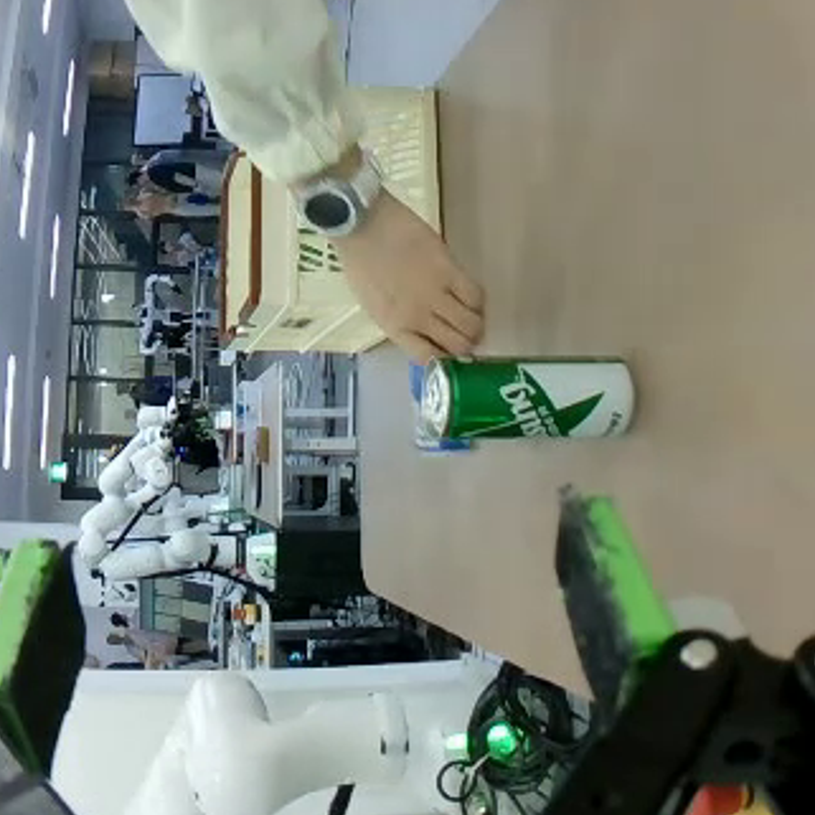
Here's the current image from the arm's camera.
[request] Determine the physical width of the green can at (529, 397). (Unit: cm) Roughly is fine. Answer in JSON.
[reply] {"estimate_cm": 5}
[request] Looking at this photo, what's the depth of the green can at (529, 397) in cm? Roughly is fine. Answer in JSON.
[reply] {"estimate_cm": 56}
